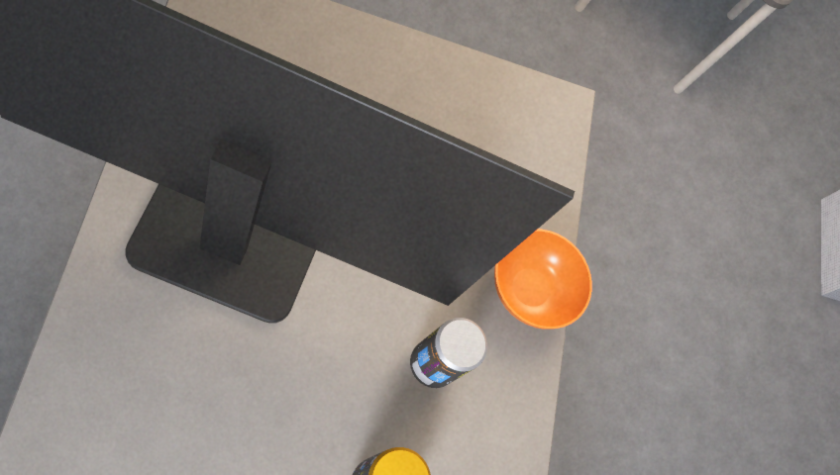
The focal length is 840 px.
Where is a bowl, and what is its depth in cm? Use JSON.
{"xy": [544, 281], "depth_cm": 119.7}
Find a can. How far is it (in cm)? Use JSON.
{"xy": [449, 352], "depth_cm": 99.3}
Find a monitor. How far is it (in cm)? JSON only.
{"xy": [258, 126], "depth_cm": 79.0}
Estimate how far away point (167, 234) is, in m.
1.06
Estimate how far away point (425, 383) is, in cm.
108.5
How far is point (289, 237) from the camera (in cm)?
100.8
